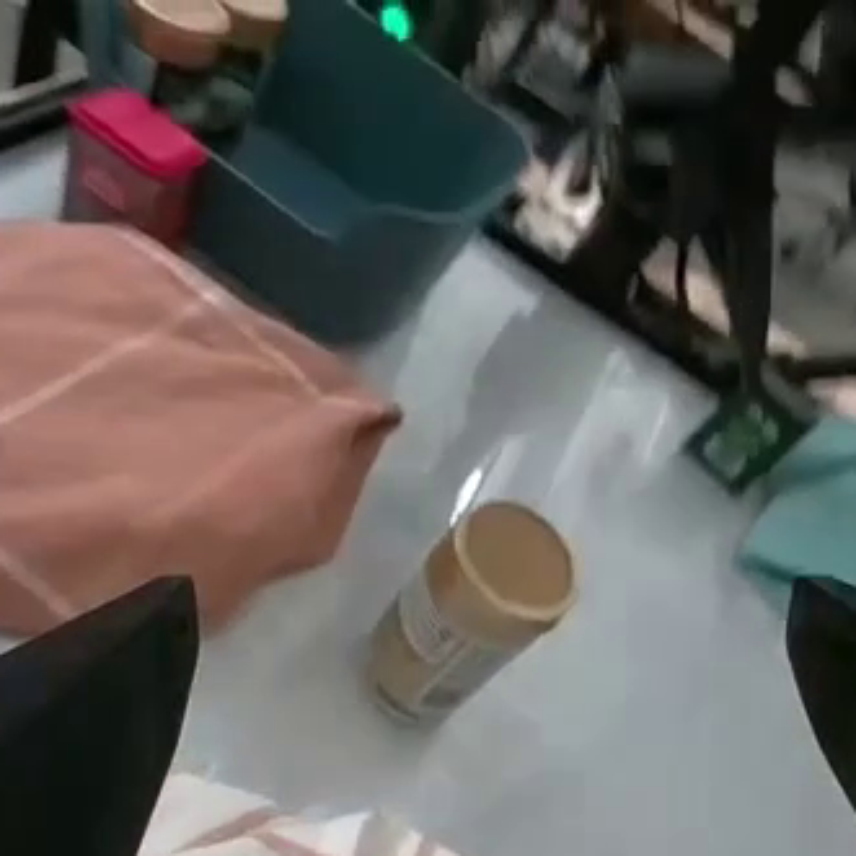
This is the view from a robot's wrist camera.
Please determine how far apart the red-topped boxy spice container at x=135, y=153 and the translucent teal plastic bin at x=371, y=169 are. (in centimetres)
I get 22.9 centimetres.

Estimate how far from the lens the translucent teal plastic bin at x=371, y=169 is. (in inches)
Somewhere near 25.2 inches.

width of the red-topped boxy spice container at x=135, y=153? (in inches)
Maybe 2.7 inches.

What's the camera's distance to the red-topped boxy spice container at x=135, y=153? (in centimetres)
45.1 centimetres or so.

